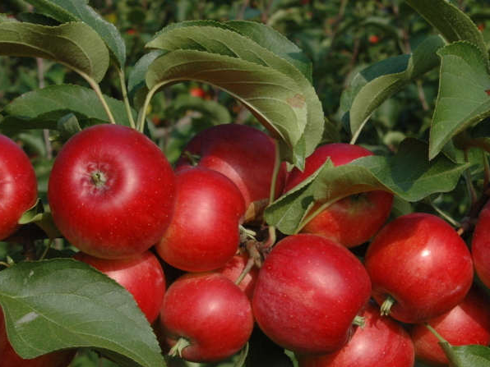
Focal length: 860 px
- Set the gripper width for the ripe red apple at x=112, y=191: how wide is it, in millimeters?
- 64 millimeters
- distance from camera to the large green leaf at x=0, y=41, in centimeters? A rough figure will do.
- 41 centimeters
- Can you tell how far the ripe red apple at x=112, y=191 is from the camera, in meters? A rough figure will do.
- 0.41 meters
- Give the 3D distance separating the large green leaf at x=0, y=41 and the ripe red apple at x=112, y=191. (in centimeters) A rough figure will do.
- 9 centimeters
